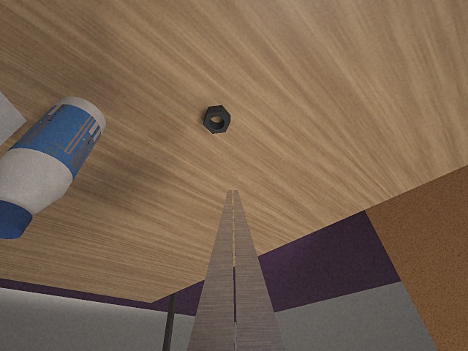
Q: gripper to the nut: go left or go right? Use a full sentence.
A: Relative to my fingers, the nut is on my left.
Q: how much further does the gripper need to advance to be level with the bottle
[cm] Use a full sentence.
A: The bottle lies ahead of the gripper tips, along the gripper axis, by 3.1 centimeters.
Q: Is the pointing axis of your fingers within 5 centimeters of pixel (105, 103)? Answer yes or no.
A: No.
